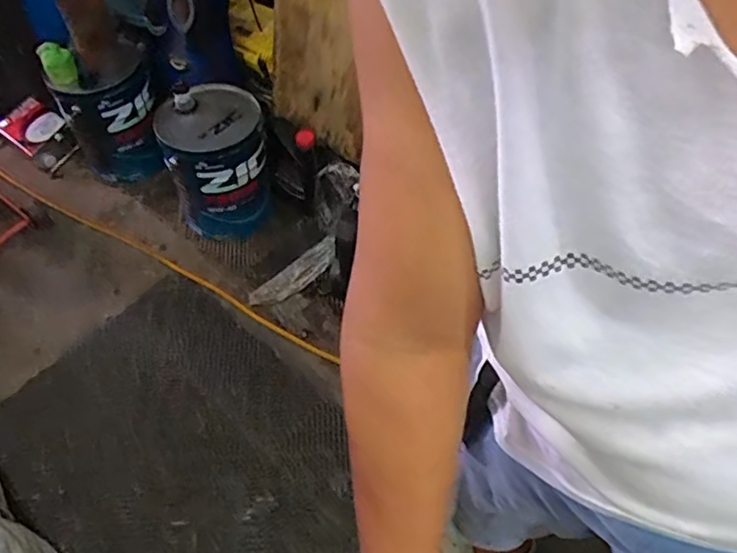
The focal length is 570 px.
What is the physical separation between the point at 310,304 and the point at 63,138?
1081mm

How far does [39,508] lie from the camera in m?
1.231

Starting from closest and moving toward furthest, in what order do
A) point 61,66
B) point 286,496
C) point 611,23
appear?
point 611,23 → point 286,496 → point 61,66

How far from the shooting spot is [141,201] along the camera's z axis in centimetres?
181.5

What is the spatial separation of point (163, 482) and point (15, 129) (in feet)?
4.637

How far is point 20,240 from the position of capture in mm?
1679

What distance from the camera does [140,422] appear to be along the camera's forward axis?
4.633 ft

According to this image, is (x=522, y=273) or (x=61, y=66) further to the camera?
(x=61, y=66)

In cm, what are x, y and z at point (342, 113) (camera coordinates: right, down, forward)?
(-7.7, -46.1, 162.0)

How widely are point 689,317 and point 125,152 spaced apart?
6.141ft

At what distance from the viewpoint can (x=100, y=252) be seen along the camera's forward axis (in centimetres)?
173.5

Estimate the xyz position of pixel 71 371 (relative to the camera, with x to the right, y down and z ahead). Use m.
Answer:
(-0.793, 0.253, 1.474)

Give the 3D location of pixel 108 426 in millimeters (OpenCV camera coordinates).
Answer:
(-655, 377, 1396)

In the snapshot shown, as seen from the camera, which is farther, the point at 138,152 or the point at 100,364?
the point at 138,152

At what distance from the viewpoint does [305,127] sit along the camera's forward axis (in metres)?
1.674

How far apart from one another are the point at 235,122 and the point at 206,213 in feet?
0.881

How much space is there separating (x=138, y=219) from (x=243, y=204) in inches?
15.24

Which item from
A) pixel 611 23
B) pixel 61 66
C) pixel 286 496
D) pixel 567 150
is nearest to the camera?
pixel 611 23

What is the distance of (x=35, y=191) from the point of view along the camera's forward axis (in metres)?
1.834

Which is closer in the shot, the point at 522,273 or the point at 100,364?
the point at 522,273

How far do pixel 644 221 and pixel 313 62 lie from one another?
4.869 feet

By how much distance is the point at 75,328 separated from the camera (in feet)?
5.462

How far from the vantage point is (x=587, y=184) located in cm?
25.0
